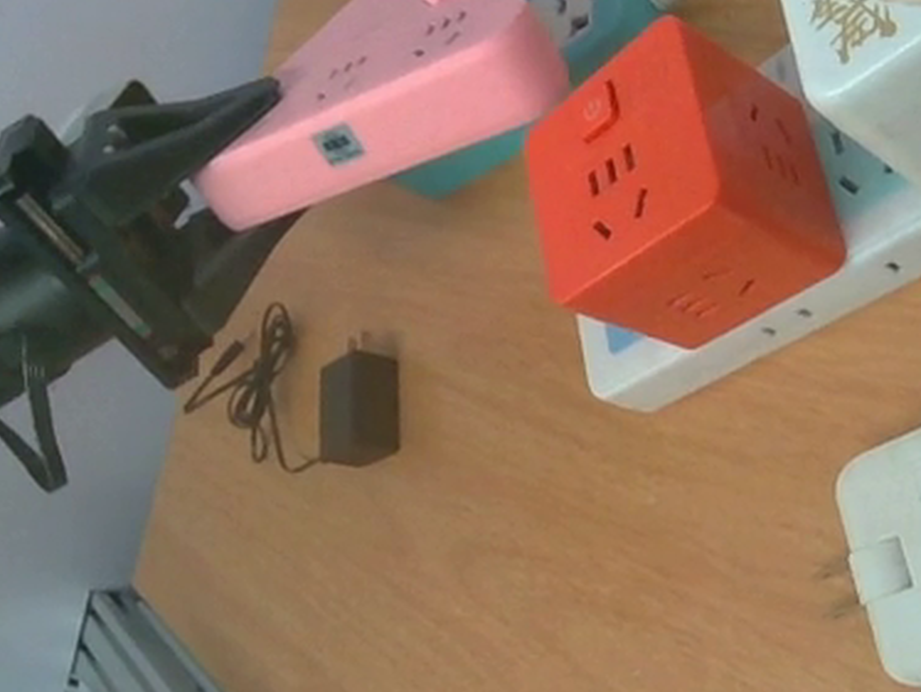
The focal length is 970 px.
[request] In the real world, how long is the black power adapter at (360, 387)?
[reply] I'd put the black power adapter at (360, 387) at 56 mm.
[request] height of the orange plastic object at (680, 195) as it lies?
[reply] I'd say 92 mm.
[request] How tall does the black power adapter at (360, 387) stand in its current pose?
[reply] It's 26 mm tall.
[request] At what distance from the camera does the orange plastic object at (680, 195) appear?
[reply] Estimated at 233 mm.
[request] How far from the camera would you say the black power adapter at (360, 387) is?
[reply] The camera is 462 mm from the black power adapter at (360, 387).
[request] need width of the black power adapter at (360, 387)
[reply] Something like 38 mm.
